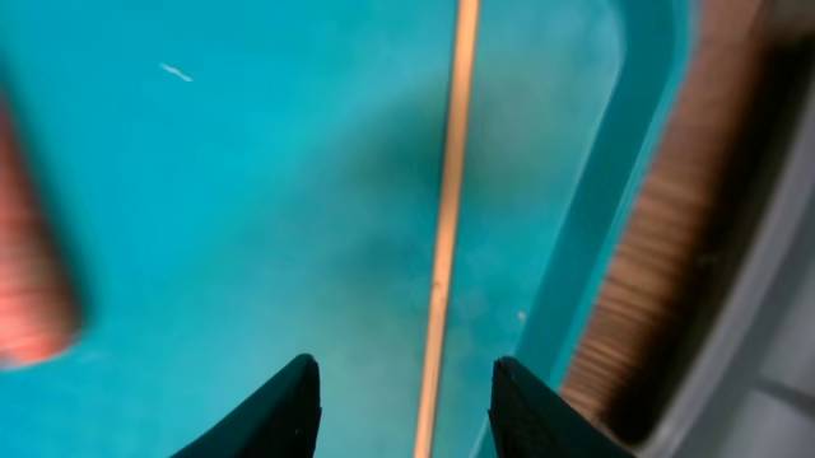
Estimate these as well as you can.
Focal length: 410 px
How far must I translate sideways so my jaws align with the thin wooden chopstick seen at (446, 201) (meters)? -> 0.015 meters right, approximately.
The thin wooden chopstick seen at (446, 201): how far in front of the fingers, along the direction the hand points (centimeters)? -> It's 6.9 centimeters.
